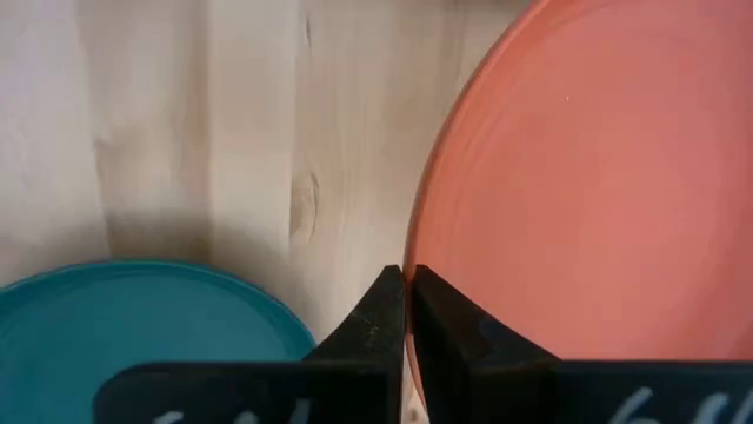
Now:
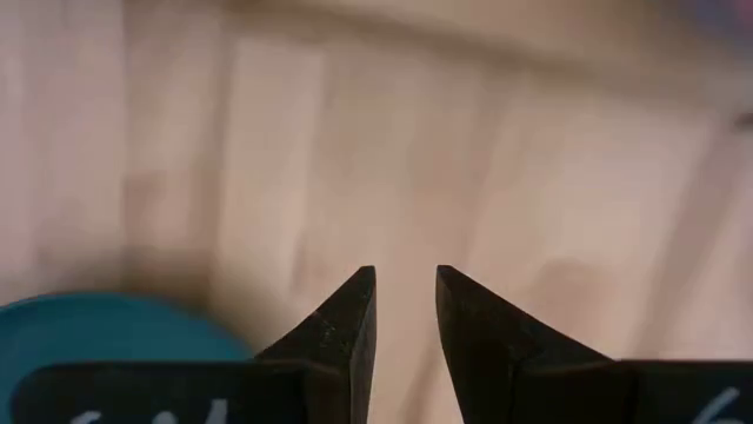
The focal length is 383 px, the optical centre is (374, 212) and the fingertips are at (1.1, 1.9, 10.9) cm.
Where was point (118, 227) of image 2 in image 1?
[94, 191]
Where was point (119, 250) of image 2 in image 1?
[99, 213]
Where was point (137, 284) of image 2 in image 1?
[128, 246]
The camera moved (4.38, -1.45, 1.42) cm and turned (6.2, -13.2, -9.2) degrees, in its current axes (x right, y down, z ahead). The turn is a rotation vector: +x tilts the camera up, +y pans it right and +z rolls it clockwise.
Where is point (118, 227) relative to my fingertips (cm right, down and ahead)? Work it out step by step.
Same point in image 1: (94, 191)
Lens distortion: small
With the camera's turn undone = (94, 191) rotated by (-6.2, 13.2, 9.2) degrees = (215, 200)
Shift in x = 215 - 118 = 97 px
Pixels from centre = 215 - 374 = -159 px
Depth = (focal length * move right - pixels from centre * move ahead) / shift = (383 * 4.38 - (-159) * 1.42) / 97 = (1677.54 - (-225.78)) / 97 = 1903.32 / 97 = 19.6 cm
Right of the camera = (x - centre x) * depth / focal length = (118 - 374) * 19.6 / 383 = -13.1 cm
Down from the camera = (y - centre y) * depth / focal length = (227 - 212) * 19.6 / 383 = 0.8 cm
From the fingertips = (right, down, depth) - fingertips = (-13.1, 0.8, 19.6) - (1.1, 1.9, 10.9) = (-14.2, -1.1, 8.7) cm
Between the fingers? no
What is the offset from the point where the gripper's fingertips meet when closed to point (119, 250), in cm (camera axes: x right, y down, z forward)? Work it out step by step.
Same point in image 1: (99, 213)
Lens distortion: small
With the camera's turn undone = (99, 213) rotated by (-6.2, 13.2, 9.2) degrees = (215, 220)
Shift in x = 215 - 119 = 96 px
Pixels from centre = 215 - 374 = -159 px
Depth = (focal length * move right - pixels from centre * move ahead) / shift = (383 * 4.38 - (-159) * 1.42) / 96 = (1677.54 - (-225.78)) / 96 = 1903.32 / 96 = 19.8 cm
Right of the camera: about -13.3 cm
Down from the camera: about 2.0 cm
From the fingertips = (right, down, depth) - fingertips = (-13.3, 2.0, 19.8) - (1.1, 1.9, 10.9) = (-14.4, 0.1, 8.9) cm
Between the fingers? no
